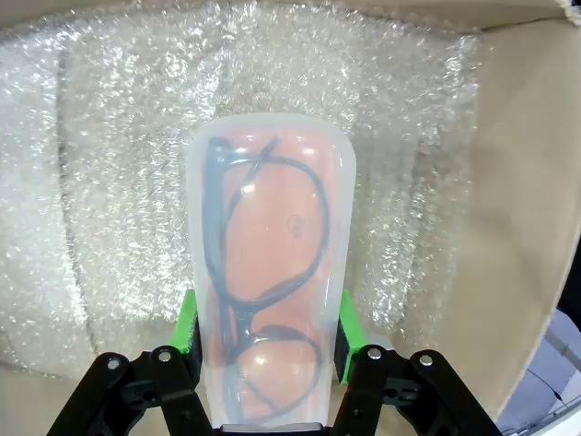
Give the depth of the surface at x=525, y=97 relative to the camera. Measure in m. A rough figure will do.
about 0.12 m
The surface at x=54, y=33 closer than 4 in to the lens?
no
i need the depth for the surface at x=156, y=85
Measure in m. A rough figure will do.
about 0.15 m
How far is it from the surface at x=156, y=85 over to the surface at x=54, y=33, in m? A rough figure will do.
about 0.07 m
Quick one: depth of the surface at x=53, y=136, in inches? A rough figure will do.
about 6 in
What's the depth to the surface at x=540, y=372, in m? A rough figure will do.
about 1.50 m
